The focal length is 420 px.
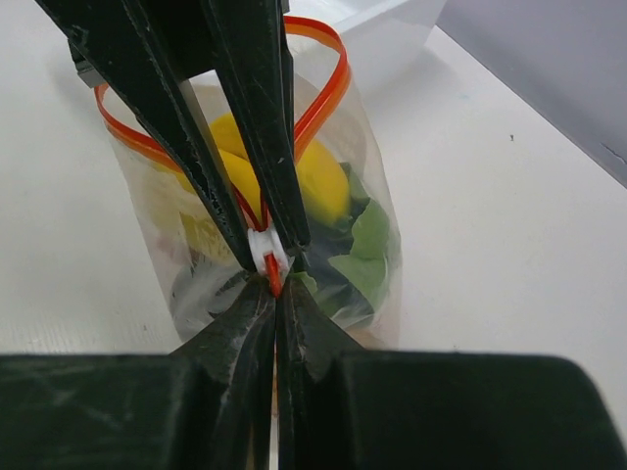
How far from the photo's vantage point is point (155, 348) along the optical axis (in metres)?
0.340

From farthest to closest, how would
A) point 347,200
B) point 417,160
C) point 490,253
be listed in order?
point 417,160 > point 490,253 > point 347,200

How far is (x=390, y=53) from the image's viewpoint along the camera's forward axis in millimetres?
506

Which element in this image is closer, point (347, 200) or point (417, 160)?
point (347, 200)

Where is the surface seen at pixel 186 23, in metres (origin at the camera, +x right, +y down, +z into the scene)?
(-0.035, -0.057, 0.112)

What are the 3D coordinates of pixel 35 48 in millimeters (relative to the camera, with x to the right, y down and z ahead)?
(-362, -243, 519)

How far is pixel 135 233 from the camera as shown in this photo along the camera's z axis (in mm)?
395

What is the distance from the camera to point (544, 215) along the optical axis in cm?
48.3

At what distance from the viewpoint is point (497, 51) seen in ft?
2.082

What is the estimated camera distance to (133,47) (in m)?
0.100

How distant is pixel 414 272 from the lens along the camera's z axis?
1.371ft

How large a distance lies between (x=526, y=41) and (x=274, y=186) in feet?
2.051

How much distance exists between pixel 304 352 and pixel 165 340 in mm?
297

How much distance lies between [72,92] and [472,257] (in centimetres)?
49.2

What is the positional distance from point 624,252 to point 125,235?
1.693 feet

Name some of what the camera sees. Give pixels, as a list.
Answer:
- zipper (331,88)

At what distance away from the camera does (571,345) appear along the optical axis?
1.310 ft

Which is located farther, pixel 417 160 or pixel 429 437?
pixel 417 160
